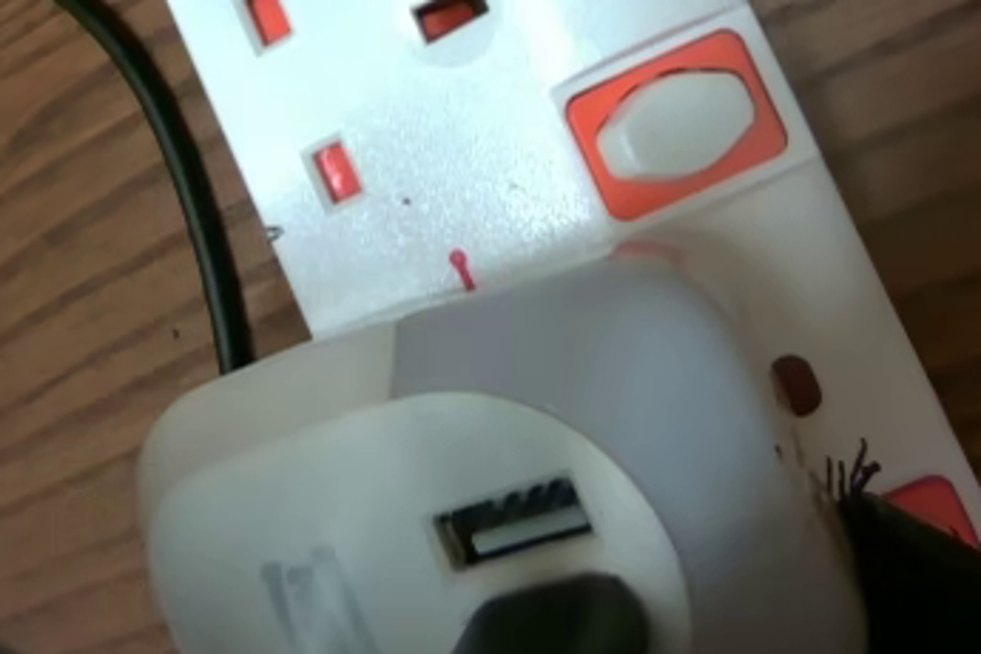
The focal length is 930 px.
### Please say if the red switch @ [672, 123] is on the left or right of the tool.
Right.

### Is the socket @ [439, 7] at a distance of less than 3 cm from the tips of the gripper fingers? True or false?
False.

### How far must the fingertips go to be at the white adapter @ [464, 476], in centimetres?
2.1 cm.

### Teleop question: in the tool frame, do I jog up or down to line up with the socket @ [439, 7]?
Up.

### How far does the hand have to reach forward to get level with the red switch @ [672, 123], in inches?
1.0 in.

